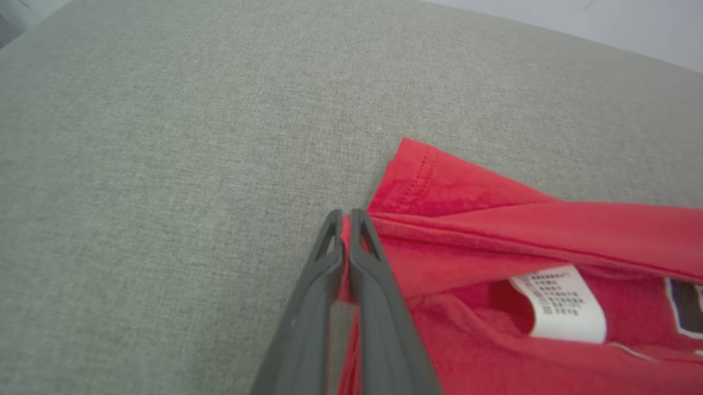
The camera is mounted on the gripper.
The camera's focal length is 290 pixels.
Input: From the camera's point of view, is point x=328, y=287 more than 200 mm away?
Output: no
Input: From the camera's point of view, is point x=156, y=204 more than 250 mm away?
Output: no
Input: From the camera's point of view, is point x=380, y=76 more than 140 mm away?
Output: yes
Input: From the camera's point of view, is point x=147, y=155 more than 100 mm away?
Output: yes
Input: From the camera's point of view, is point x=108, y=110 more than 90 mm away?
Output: yes
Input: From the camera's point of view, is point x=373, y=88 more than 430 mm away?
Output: no
